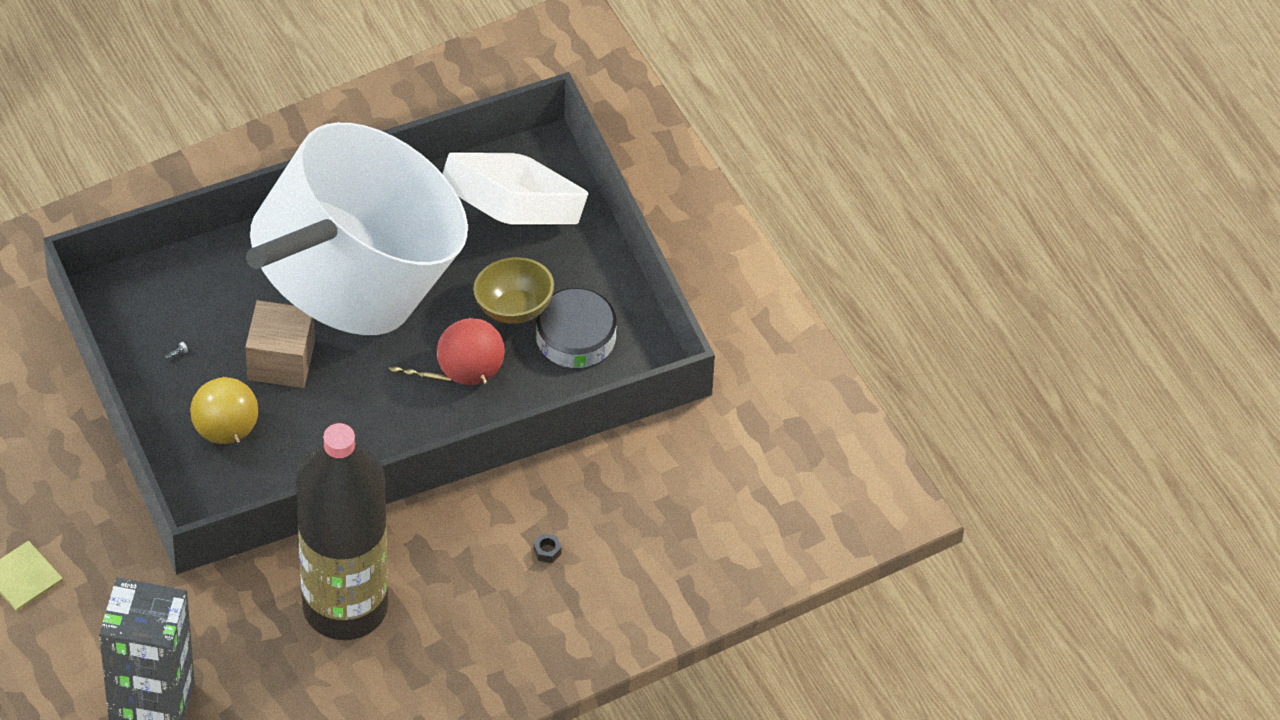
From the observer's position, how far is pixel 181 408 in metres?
5.467

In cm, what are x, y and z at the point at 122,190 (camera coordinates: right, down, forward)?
(-55.9, -18.3, 562.7)

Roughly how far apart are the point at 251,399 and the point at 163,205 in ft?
0.840

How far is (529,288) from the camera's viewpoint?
553.1cm

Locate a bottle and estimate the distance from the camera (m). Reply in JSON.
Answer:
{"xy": [342, 537], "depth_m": 5.154}

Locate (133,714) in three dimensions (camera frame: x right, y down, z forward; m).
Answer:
(-0.507, 0.355, 5.219)

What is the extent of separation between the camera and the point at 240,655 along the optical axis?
5302mm

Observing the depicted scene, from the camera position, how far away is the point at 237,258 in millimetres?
5577

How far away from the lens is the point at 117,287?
18.213 feet

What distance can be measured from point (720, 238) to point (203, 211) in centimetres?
55.6

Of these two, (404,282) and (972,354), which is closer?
(404,282)

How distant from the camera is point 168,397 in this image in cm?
547.4

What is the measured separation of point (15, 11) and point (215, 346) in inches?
47.05

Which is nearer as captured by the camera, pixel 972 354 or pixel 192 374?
pixel 192 374

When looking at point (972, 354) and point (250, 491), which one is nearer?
point (250, 491)

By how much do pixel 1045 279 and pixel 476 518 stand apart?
1.217m

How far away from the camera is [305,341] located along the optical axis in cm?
544.5

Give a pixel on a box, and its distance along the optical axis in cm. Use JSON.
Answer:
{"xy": [147, 652], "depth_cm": 511.1}

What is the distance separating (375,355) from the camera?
5511 mm
